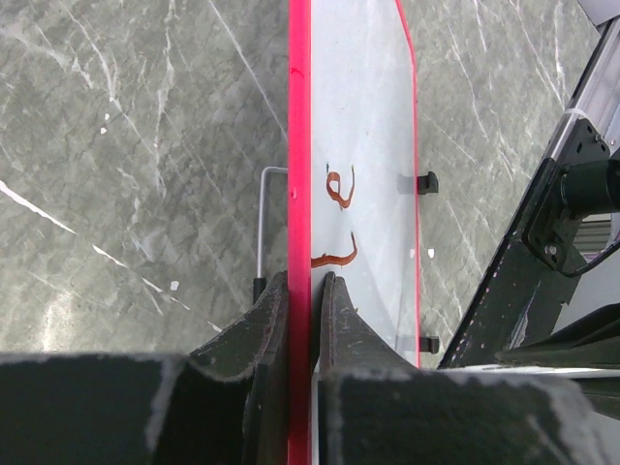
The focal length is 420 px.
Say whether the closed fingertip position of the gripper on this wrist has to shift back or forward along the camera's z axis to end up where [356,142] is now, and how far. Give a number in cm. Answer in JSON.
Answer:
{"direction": "forward", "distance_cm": 4.1}

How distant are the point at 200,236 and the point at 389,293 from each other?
155 mm

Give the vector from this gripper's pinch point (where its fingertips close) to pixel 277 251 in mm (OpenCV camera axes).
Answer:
(-28, -3, 201)

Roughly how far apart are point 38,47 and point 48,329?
0.623 ft

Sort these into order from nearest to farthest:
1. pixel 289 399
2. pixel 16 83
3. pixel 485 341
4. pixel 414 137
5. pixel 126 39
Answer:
1. pixel 289 399
2. pixel 16 83
3. pixel 126 39
4. pixel 414 137
5. pixel 485 341

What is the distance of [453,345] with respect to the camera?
0.42 metres

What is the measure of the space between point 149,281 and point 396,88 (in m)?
0.23

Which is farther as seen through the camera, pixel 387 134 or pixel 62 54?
pixel 62 54

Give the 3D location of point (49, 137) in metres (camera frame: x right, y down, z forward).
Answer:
(-0.176, -0.065, 0.289)

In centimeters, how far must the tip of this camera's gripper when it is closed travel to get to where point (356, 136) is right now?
7.8

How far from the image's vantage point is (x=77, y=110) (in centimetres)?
29.6

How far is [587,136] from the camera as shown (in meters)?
0.52

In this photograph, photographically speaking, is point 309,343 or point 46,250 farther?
point 46,250

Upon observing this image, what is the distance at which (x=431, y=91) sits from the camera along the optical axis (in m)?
0.43

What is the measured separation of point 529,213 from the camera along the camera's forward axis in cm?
46.8

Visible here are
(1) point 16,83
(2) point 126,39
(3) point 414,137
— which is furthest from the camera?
(3) point 414,137

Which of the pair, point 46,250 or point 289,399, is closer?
point 289,399

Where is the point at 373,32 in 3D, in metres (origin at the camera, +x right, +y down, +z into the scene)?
(0.036, -0.111, 0.231)

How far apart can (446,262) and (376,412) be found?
414 millimetres

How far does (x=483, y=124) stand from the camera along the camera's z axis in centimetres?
45.6

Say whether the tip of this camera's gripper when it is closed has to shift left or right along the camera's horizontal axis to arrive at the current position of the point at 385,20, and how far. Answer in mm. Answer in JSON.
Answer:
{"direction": "right", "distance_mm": 47}

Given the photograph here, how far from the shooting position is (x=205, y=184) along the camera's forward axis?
329mm

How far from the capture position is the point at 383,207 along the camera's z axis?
24.3 cm

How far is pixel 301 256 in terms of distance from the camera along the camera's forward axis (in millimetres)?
126

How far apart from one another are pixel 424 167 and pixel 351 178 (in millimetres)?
263

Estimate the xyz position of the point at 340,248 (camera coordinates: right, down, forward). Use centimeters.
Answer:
(1.2, 0.6, 16.2)

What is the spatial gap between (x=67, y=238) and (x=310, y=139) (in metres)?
0.23
